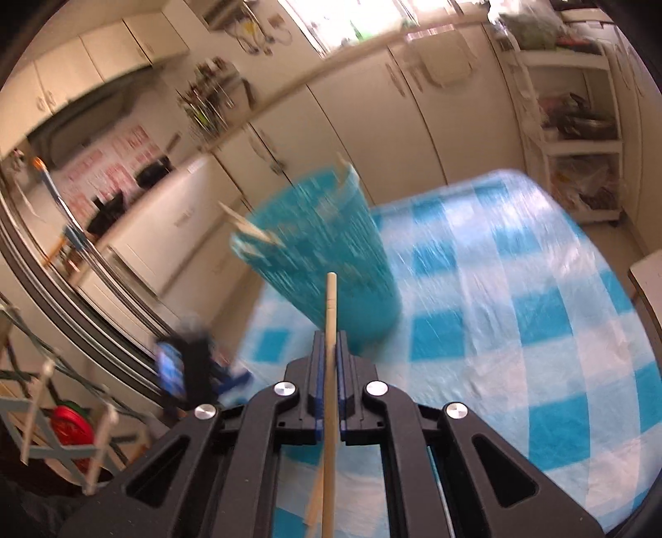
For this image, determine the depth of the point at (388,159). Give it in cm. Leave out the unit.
97
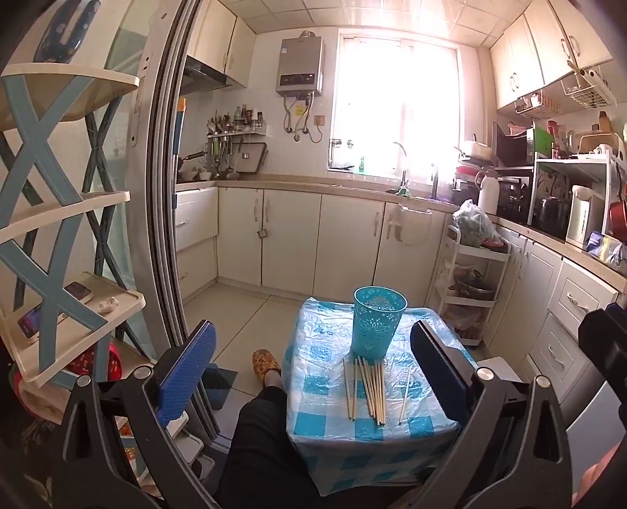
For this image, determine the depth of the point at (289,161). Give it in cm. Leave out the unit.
188
